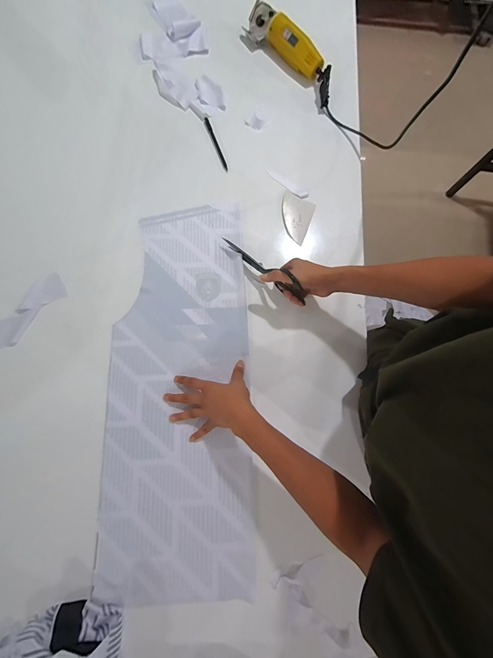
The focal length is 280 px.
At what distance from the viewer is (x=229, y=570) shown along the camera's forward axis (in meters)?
0.486

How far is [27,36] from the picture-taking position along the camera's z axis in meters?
1.140

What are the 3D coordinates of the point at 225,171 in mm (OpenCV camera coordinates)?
(-51, -382, 678)

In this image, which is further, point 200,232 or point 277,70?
point 277,70

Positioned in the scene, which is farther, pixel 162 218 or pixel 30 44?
pixel 30 44

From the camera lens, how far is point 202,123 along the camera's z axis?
69.9 centimetres

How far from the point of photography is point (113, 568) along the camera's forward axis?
0.473 m

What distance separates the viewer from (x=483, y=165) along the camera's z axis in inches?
59.74

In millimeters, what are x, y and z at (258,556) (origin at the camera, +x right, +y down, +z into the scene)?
(21, 400, 493)

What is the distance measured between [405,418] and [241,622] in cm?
46.1

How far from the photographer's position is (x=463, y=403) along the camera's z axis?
0.828 ft

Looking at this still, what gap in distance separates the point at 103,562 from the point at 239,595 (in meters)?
0.238

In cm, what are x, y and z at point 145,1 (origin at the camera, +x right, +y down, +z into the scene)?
(-38.5, -124.3, 106.5)

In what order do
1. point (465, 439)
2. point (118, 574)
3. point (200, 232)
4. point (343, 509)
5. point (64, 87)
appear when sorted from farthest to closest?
point (64, 87), point (200, 232), point (118, 574), point (343, 509), point (465, 439)

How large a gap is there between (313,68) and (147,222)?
59.2 cm

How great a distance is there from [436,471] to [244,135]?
0.777 m

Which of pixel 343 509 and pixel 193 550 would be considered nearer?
pixel 343 509

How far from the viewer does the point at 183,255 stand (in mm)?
622

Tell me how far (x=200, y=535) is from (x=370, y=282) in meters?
0.531

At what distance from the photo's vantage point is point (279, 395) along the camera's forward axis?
0.556 metres

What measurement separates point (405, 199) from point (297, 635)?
6.721 ft

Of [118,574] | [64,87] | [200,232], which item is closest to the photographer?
[118,574]

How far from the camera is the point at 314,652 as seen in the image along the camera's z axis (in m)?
0.466
